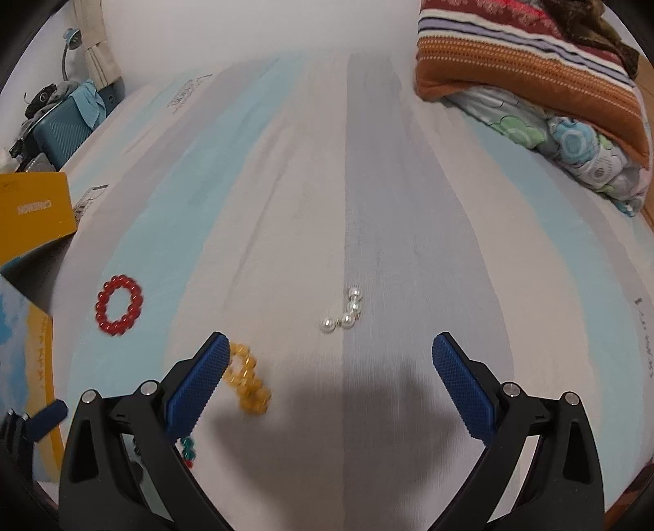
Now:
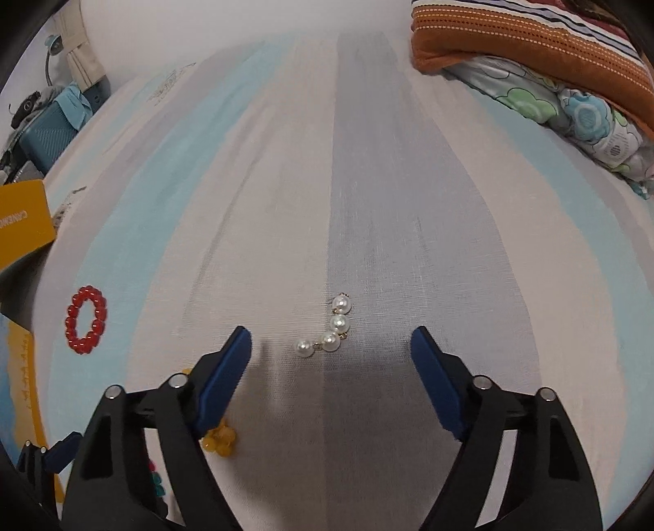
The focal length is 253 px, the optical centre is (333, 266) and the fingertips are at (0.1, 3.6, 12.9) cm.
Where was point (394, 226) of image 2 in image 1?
[396, 237]
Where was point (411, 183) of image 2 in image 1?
[410, 203]
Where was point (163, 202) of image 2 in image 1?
[196, 205]
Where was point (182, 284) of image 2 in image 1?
[222, 276]
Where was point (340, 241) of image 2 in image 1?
[354, 245]
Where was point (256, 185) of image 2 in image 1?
[283, 197]
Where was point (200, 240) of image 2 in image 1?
[236, 240]
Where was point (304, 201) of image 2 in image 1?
[324, 213]
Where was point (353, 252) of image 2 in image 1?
[364, 255]
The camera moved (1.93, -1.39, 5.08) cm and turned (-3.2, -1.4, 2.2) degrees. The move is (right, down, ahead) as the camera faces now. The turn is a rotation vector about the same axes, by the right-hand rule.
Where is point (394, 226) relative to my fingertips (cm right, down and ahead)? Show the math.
Match in image 1: (396, 237)
Lens distortion: small
Without the rotation = (396, 237) rotated by (3.2, 1.4, -2.2) degrees = (402, 220)
Parallax in x = 402 − 394 = 8 px, too small to triangulate
Depth by eye ≈ 19.2 cm
Right of the camera ≈ 4.7 cm
Down from the camera ≈ -3.2 cm
From the fingertips = (right, down, depth) − fingertips = (4.7, -3.2, 19.2) − (0.1, 3.6, 12.9) = (4.6, -6.8, 6.3) cm
Is that point where the fingertips would close? no
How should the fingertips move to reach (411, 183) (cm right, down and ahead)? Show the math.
Match in image 1: (410, 203)
Lens distortion: small
Without the rotation = (410, 203) rotated by (3.2, 1.4, -2.2) degrees = (415, 184)
Parallax in x = 415 − 411 = 4 px, too small to triangulate
Depth by eye ≈ 22.1 cm
Right of the camera ≈ 7.3 cm
Down from the camera ≈ -7.9 cm
From the fingertips = (right, down, depth) − fingertips = (7.3, -7.9, 22.1) − (0.1, 3.6, 12.9) = (7.2, -11.5, 9.2) cm
Is that point where the fingertips would close? no
